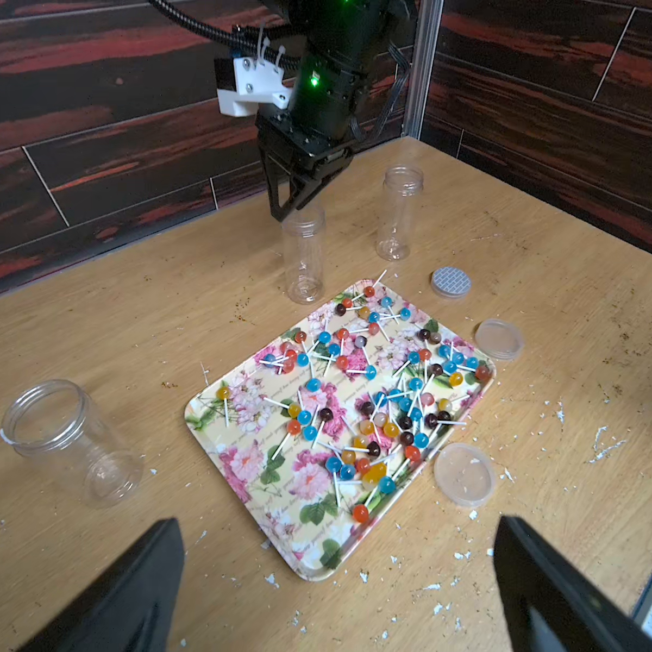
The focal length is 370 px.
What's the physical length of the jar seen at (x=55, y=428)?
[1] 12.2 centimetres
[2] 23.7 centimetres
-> 1
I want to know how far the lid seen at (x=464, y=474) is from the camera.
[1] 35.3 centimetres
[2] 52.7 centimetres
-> 1
